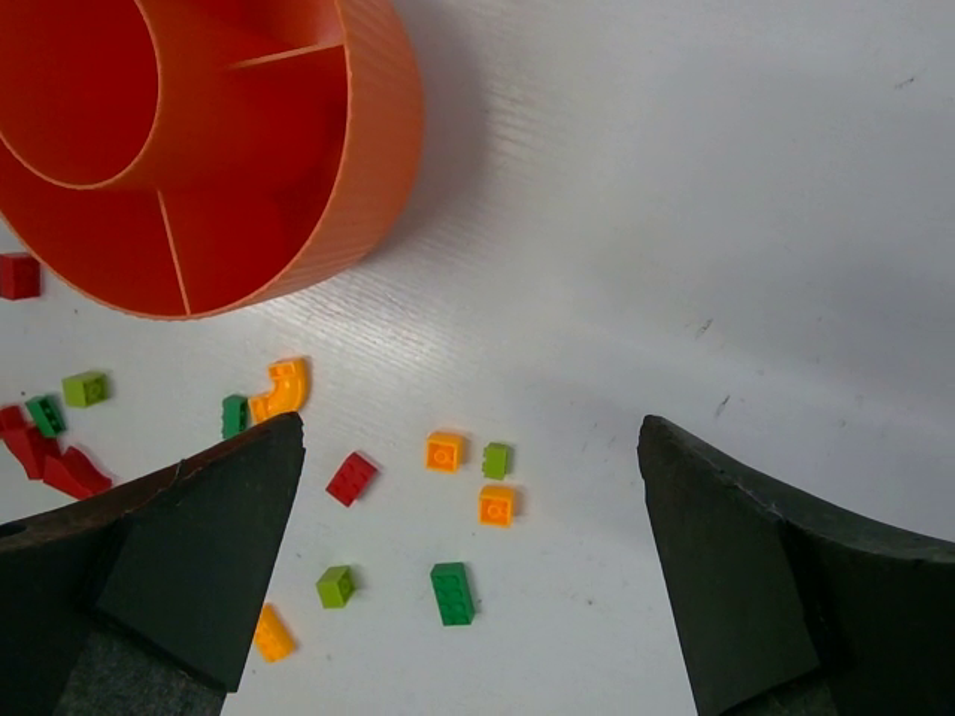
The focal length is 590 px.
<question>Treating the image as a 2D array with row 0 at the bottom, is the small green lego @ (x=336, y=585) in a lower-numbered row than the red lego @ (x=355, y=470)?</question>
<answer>yes</answer>
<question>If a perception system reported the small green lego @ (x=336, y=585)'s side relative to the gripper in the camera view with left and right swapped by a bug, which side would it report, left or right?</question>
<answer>right</answer>
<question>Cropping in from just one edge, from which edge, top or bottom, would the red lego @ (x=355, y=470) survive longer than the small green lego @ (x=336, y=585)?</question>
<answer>bottom</answer>
